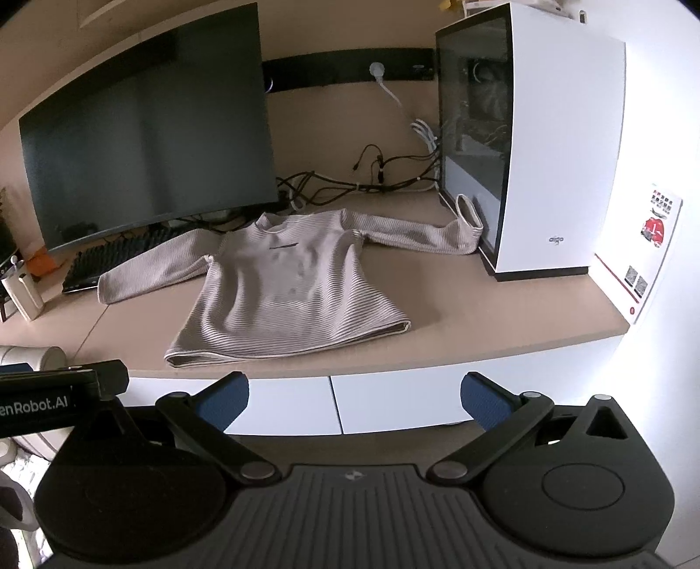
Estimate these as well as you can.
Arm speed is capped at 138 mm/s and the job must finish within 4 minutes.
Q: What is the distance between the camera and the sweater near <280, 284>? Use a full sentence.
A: The camera sees the sweater near <280, 284> at a depth of 526 mm.
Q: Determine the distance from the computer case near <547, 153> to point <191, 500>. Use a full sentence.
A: Going straight from the computer case near <547, 153> to point <191, 500> covers 488 mm.
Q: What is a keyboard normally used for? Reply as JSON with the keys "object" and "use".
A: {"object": "keyboard", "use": "typing text and commands into a computer"}
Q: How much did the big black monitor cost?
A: Can't tell from the photo.
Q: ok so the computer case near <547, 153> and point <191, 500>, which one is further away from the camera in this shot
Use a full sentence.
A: Of the computer case near <547, 153> and point <191, 500>, the one farther from the camera is the computer case near <547, 153>.
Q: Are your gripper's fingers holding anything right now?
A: No, your gripper's fingers are open and empty.
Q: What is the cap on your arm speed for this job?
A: 138 mm/s
